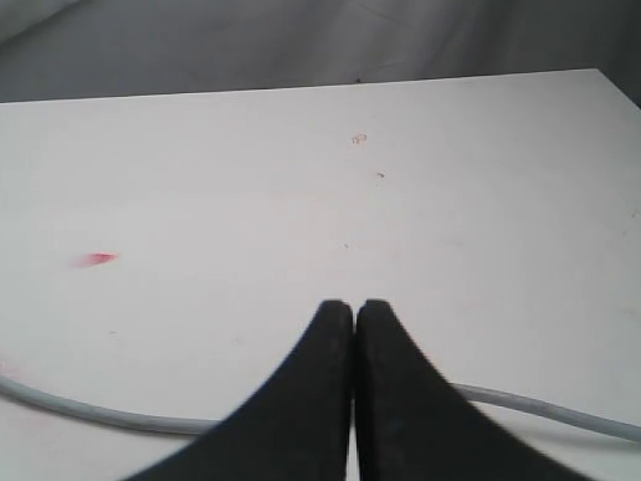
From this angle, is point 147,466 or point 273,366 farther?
point 273,366

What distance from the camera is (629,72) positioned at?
0.957 meters

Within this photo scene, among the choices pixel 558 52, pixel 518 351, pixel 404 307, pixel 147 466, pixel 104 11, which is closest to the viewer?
pixel 147 466

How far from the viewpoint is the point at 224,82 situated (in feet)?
3.072

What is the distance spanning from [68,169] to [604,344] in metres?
0.444

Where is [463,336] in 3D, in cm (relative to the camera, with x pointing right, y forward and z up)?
(8.4, 36.1, -5.6)

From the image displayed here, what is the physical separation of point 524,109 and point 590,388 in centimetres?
33.7

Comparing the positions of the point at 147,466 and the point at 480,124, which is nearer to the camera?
the point at 147,466

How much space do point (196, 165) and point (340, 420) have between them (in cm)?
48.2

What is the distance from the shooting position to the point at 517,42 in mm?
922

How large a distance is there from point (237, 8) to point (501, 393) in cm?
71.7

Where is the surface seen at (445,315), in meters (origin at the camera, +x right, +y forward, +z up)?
(0.076, 0.375, -0.045)

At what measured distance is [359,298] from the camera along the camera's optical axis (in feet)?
1.282

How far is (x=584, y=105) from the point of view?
0.587 metres

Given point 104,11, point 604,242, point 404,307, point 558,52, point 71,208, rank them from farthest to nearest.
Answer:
1. point 558,52
2. point 104,11
3. point 71,208
4. point 604,242
5. point 404,307

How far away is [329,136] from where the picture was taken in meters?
0.569

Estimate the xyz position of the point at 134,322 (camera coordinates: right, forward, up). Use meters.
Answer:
(-0.114, 0.387, -0.050)

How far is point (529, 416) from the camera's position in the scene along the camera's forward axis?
1.040ft

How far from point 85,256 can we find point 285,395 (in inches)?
15.55

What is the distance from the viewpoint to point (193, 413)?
1.084 feet

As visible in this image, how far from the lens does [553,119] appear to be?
568mm

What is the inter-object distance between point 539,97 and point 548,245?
0.247 m

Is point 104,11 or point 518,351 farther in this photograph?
point 104,11
